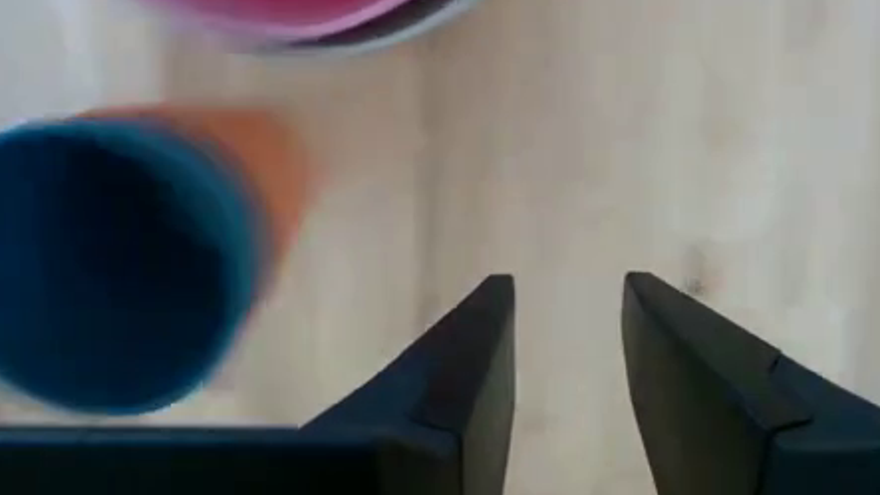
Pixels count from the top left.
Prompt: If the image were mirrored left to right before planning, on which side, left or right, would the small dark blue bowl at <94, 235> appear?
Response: right

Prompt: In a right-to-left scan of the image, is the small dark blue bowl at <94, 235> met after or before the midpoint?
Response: after

